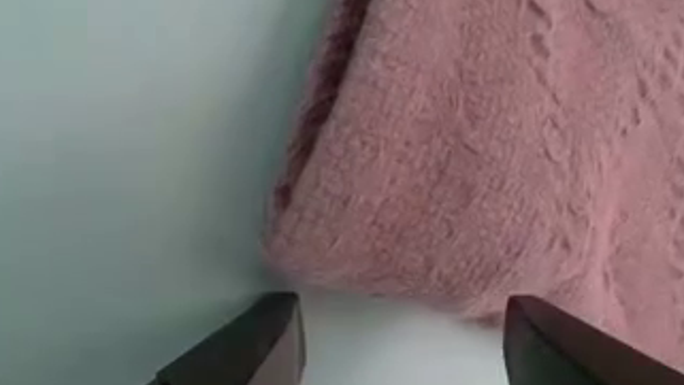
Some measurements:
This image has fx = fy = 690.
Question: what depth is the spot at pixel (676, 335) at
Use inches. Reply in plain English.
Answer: Measured from the camera, the spot at pixel (676, 335) is 5.9 in away.

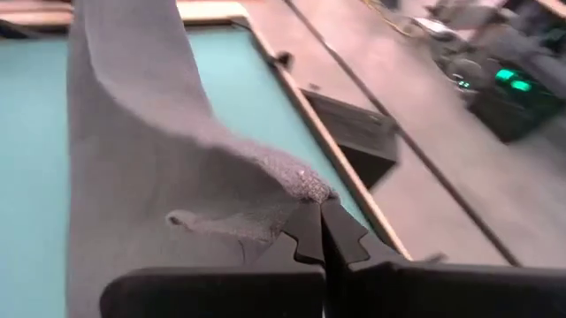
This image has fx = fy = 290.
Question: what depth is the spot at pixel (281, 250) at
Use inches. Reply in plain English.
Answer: Measured from the camera, the spot at pixel (281, 250) is 2.6 in away.

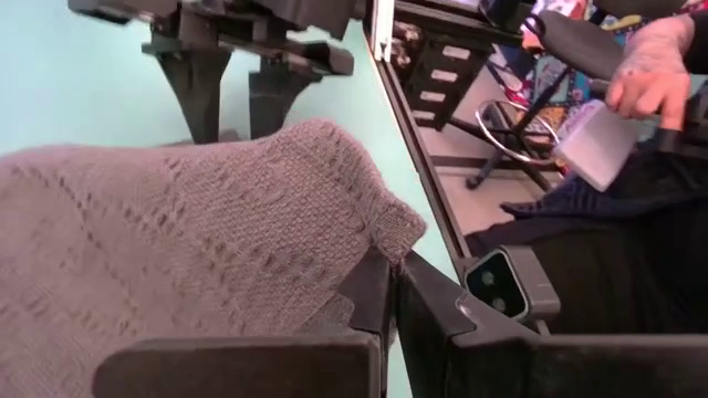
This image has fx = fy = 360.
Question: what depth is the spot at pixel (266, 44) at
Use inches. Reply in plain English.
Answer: Measured from the camera, the spot at pixel (266, 44) is 9.3 in away.

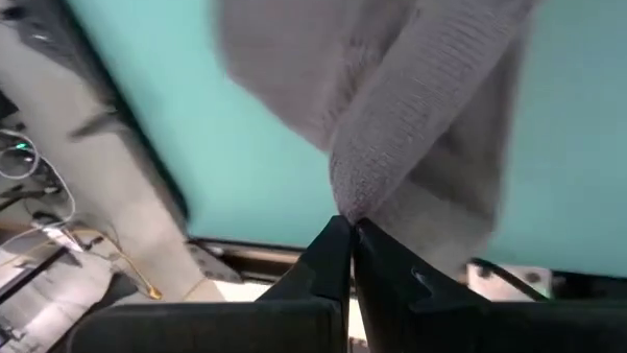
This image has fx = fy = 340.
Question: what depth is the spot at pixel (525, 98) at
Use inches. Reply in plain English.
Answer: Measured from the camera, the spot at pixel (525, 98) is 7.2 in away.

